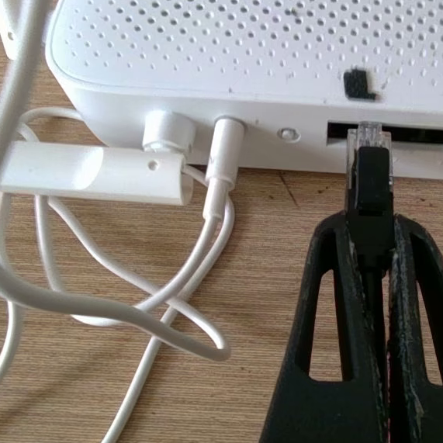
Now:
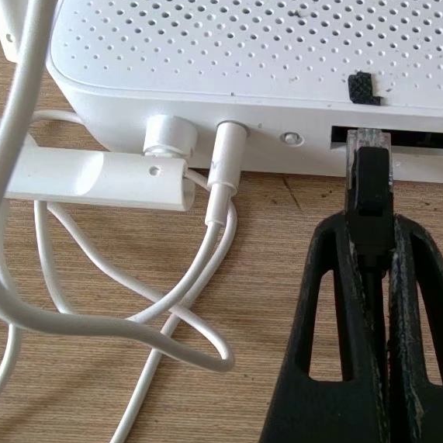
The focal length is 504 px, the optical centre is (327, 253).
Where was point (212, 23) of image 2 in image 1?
[211, 21]
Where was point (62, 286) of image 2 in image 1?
[61, 280]
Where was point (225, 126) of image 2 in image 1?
[223, 122]
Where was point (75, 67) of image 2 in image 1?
[76, 64]
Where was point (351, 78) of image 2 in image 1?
[346, 75]
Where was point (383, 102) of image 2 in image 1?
[378, 98]
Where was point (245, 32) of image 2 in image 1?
[243, 29]
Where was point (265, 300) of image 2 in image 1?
[262, 294]
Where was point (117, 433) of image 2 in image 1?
[114, 425]
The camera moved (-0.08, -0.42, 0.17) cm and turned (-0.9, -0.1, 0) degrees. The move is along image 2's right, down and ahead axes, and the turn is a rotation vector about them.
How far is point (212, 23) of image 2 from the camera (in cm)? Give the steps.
Match in image 1: (211, 21)
Lens distortion: small
With the camera's turn undone = (211, 21) rotated by (0.9, 0.1, 0) degrees = (211, 11)
Disparity in y = 11 − 23 = -12 px
Pixels from centre = 11 − 253 = -242 px
Depth = (focal length × move down − pixels from centre × move ahead) ÷ disparity = (504 × (-0.42) − (-242) × 0.17) ÷ (-12) = (-211.68 − (-41.14)) ÷ (-12) = -170.54 ÷ (-12) = 14.2 cm
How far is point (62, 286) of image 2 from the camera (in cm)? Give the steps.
Match in image 1: (61, 280)
Lens distortion: small
With the camera's turn undone = (61, 280) rotated by (0.9, 0.1, 0) degrees = (62, 272)
Disparity in y = 272 − 286 = -14 px
Pixels from centre = 272 − 253 = 19 px
Depth = (focal length × move down − pixels from centre × move ahead) ÷ disparity = (504 × (-0.42) − 19 × 0.17) ÷ (-14) = (-211.68 − 3.23) ÷ (-14) = -214.91 ÷ (-14) = 15.4 cm
